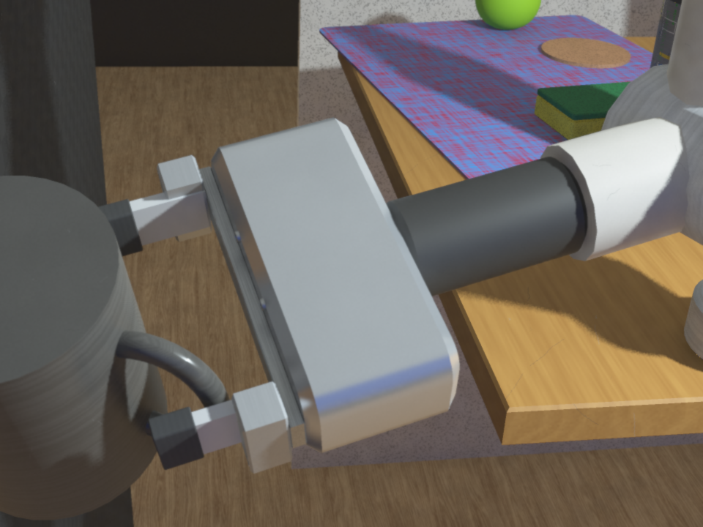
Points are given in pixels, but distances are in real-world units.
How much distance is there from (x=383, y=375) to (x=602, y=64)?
83.0 centimetres

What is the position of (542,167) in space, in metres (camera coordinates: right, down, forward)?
(0.078, -0.039, 0.406)

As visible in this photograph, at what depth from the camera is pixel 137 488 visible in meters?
1.84

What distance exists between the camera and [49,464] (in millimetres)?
359

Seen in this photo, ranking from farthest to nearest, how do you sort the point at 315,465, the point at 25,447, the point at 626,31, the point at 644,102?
1. the point at 315,465
2. the point at 626,31
3. the point at 644,102
4. the point at 25,447

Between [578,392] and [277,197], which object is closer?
[277,197]

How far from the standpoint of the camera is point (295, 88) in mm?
3784

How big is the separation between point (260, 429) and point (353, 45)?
33.10 inches

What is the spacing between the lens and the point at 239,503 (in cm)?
182.1

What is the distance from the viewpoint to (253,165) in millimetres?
405

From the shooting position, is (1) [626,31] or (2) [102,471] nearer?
(2) [102,471]

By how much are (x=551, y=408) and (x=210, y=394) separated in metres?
0.27

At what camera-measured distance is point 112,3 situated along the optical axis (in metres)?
3.79

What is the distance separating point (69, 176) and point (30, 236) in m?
0.57

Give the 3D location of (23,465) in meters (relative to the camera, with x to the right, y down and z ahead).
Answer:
(-0.117, 0.072, 0.355)

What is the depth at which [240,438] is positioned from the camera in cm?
36.7

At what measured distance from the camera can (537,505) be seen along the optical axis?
1.85m
